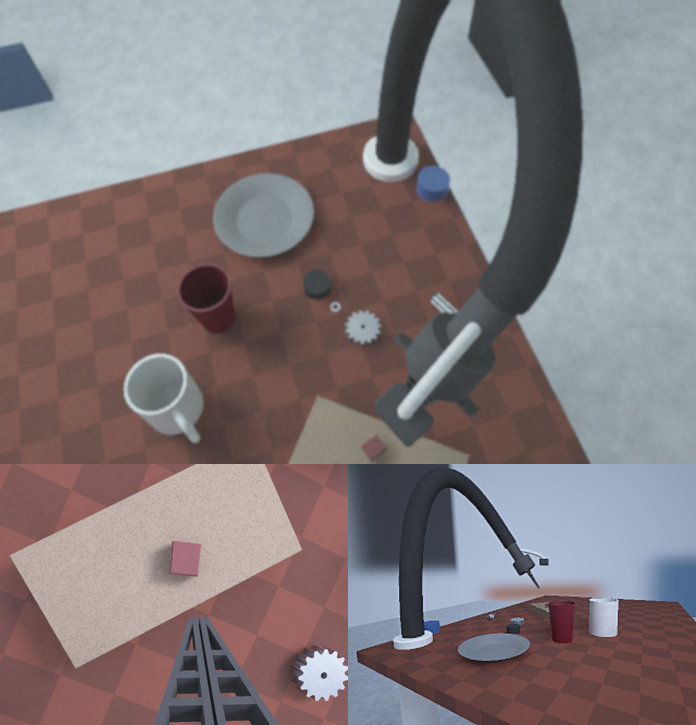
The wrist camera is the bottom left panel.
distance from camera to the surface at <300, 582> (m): 0.204
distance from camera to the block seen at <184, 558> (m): 0.150
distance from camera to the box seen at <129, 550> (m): 0.160
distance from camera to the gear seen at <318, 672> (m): 0.197
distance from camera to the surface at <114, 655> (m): 0.194
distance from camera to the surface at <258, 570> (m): 0.169
